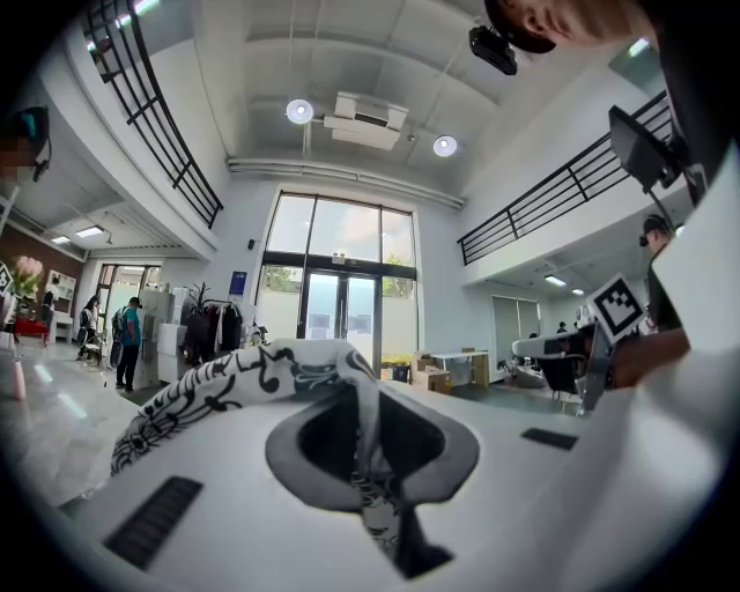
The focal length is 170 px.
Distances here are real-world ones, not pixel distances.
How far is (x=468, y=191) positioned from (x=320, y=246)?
14.054ft

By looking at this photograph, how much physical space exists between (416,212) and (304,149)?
125.42 inches

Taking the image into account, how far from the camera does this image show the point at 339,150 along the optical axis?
393.3 cm

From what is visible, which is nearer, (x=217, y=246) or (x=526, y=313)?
(x=217, y=246)

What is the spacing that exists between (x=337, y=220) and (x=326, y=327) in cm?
255.8

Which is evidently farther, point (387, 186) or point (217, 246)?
point (387, 186)

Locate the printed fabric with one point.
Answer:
(368, 463)

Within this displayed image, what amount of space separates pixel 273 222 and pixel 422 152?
4366 millimetres

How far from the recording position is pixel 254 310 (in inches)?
106.99

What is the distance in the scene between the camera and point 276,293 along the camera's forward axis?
3300 millimetres

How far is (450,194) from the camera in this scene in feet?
13.73

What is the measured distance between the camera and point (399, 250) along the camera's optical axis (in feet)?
14.07

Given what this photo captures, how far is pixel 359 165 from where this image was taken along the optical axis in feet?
12.94

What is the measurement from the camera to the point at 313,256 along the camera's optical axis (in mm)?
3600

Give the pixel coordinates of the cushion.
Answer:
(220, 387)

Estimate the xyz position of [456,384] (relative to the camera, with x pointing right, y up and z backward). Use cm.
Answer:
(191.7, -191.7, -334.4)

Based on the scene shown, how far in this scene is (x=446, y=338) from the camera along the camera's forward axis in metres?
3.72

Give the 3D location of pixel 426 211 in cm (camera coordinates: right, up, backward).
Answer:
(159.7, 236.7, -441.2)
